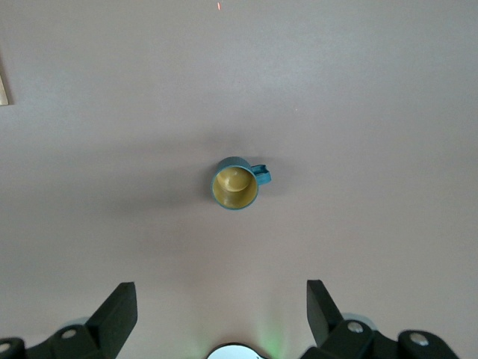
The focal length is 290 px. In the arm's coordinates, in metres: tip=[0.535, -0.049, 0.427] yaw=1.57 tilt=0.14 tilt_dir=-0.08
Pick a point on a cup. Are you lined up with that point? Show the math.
Cup: pixel (236, 182)
Where the gripper would land: (235, 155)
Error right in the picture ≈ 0.001 m
Error up in the picture ≈ -0.053 m
Picture right, in the arm's axes = (cos(yaw), sin(yaw)) = (cos(1.57), sin(1.57)) = (0.001, 1.000)
Picture up, in the arm's axes = (-sin(yaw), cos(yaw)) = (-1.000, 0.001)
Move = error right × picture right + error up × picture up = 0.001 × (0.001, 1.000) + (-0.053) × (-1.000, 0.001) = (0.053, 0.001) m
Goal = tip + move = (0.535, -0.049) + (0.053, 0.001) = (0.588, -0.048) m
Distance to move = √(0.053² + 0.001²) = 0.053 m
Lined up (within 0.02 m)? 0.053 ≥ 0.02, so no
